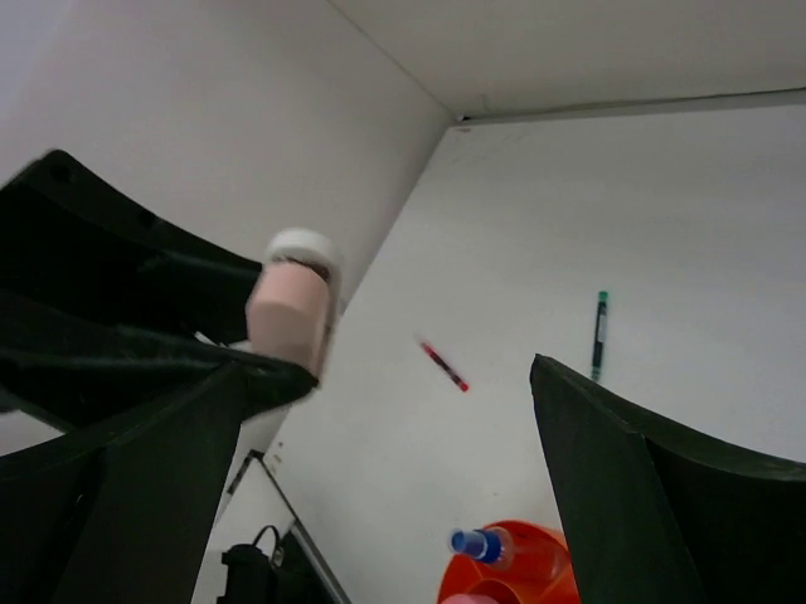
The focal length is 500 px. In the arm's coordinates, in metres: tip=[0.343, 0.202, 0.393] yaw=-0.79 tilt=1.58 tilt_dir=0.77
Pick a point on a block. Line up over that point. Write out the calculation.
Block: at (287, 308)
Spot straight below the gripper: (744, 574)
Gap right in the picture ~ -0.018 m
Gap up in the picture ~ 0.018 m
Picture right, in the arm's axes = (cos(yaw), sin(yaw)) = (cos(-0.79), sin(-0.79)) = (0.704, -0.710)
Picture up, in the arm's axes = (-sin(yaw), cos(yaw)) = (0.710, 0.704)
Move = gap right * picture right + gap up * picture up = -0.018 * (0.704, -0.710) + 0.018 * (0.710, 0.704) = (0.000, 0.025) m
New position = tip + move = (0.343, 0.202) + (0.000, 0.025) = (0.343, 0.227) m
Distance to move = sqrt(0.000**2 + 0.025**2) = 0.025 m
Lined up already (within 0.02 m)? 0.025 >= 0.02, so no
